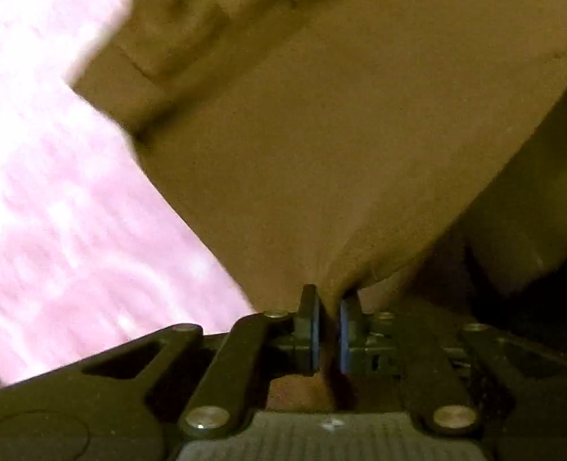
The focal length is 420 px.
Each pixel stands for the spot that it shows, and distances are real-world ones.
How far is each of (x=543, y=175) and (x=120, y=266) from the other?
2.959 ft

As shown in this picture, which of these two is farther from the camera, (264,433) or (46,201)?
(46,201)

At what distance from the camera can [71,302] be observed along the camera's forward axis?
0.379 m

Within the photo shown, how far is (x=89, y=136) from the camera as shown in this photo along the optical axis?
0.426m

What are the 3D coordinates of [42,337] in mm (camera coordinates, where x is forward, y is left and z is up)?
(374, 248, -112)

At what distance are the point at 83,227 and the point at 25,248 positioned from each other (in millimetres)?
87

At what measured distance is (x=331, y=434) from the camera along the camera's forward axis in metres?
0.064

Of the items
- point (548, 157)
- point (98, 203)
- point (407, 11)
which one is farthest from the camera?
point (548, 157)

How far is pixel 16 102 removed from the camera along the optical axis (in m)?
0.474

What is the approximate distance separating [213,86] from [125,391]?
34.1 cm

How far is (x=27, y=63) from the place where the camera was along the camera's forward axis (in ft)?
1.615

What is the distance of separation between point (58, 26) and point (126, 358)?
59.5 centimetres

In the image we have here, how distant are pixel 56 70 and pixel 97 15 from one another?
9.4 centimetres

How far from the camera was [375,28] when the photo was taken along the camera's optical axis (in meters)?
0.327

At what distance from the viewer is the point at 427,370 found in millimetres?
78

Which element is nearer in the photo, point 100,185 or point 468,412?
point 468,412

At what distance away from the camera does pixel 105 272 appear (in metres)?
0.380

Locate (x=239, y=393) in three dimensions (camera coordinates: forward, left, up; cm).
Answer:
(7.4, 0.9, -3.0)

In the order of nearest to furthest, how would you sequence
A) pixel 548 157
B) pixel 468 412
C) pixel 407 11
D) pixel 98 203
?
pixel 468 412
pixel 407 11
pixel 98 203
pixel 548 157

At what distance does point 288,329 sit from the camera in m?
0.106

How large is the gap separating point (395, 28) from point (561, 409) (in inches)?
13.01

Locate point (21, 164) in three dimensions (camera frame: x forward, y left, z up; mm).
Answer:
(438, 318, 71)
